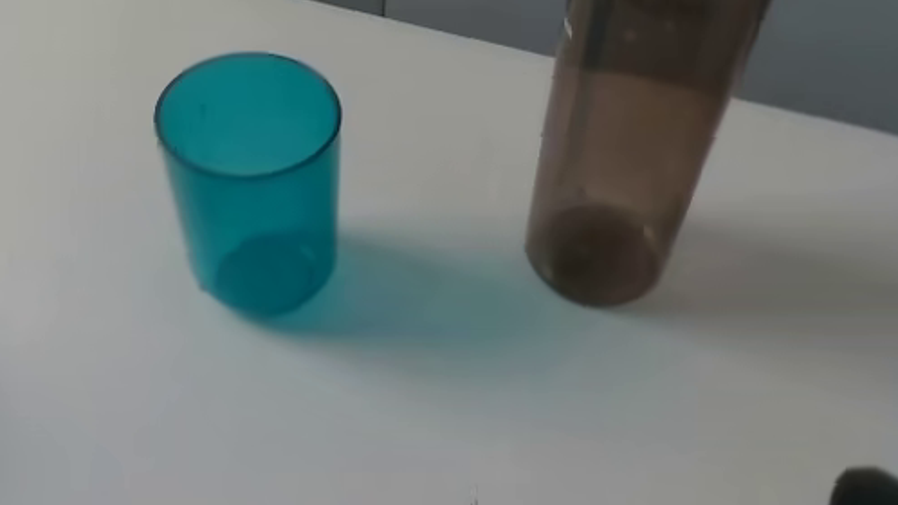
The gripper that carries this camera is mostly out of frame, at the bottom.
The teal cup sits 28 cm from the gripper's fingertips.
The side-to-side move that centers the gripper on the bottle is 10 cm to the right.
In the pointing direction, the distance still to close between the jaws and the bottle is 25 cm.
